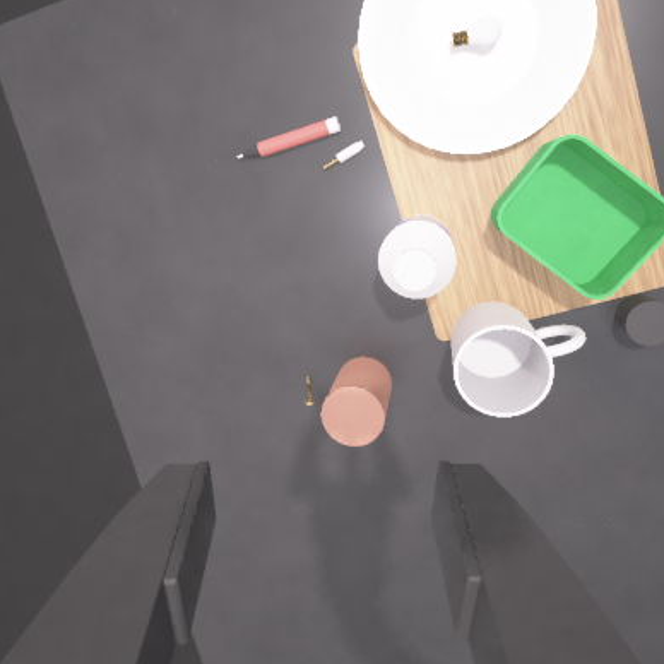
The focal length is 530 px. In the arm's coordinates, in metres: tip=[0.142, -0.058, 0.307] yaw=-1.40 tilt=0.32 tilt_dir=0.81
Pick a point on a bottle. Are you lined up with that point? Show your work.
Bottle: at (418, 260)
Spot straight below the gripper: (403, 270)
Error right in the picture ≈ 0.010 m
Error up in the picture ≈ 0.007 m
Picture right, in the arm's axes = (cos(yaw), sin(yaw)) = (cos(-1.40), sin(-1.40)) = (0.170, -0.985)
Picture up, in the arm's axes = (-sin(yaw), cos(yaw)) = (0.985, 0.170)
Move = error right * picture right + error up * picture up = 0.010 * (0.170, -0.985) + 0.007 * (0.985, 0.170) = (0.009, -0.009) m
Target = tip + move = (0.142, -0.058) + (0.009, -0.009) = (0.151, -0.067) m
Distance to move = sqrt(0.009^2 + (-0.009)^2) = 0.013 m
Lined up (within 0.02 m)? 0.013 < 0.02, so yes
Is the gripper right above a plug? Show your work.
Plug: at (346, 154)
Spot straight below the gripper: (403, 270)
Error right in the picture ≈ -0.067 m
Error up in the picture ≈ 0.088 m
Picture right, in the arm's axes = (cos(yaw), sin(yaw)) = (cos(-1.40), sin(-1.40)) = (0.170, -0.985)
Picture up, in the arm's axes = (-sin(yaw), cos(yaw)) = (0.985, 0.170)
Move = error right * picture right + error up * picture up = -0.067 * (0.170, -0.985) + 0.088 * (0.985, 0.170) = (0.075, 0.081) m
Target = tip + move = (0.142, -0.058) + (0.075, 0.081) = (0.217, 0.023) m
Distance to move = sqrt(0.075^2 + 0.081^2) = 0.110 m
Lined up (within 0.02 m)? 0.110 >= 0.02, so no
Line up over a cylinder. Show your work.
Cylinder: at (358, 403)
Spot straight below the gripper: (403, 270)
Error right in the picture ≈ -0.040 m
Error up in the picture ≈ -0.135 m
Picture right, in the arm's axes = (cos(yaw), sin(yaw)) = (cos(-1.40), sin(-1.40)) = (0.170, -0.985)
Picture up, in the arm's axes = (-sin(yaw), cos(yaw)) = (0.985, 0.170)
Move = error right * picture right + error up * picture up = -0.040 * (0.170, -0.985) + (-0.135) * (0.985, 0.170) = (-0.140, 0.016) m
Target = tip + move = (0.142, -0.058) + (-0.140, 0.016) = (0.002, -0.042) m
Distance to move = sqrt((-0.140)^2 + 0.016^2) = 0.141 m
Lined up already (within 0.02 m)? 0.141 >= 0.02, so no
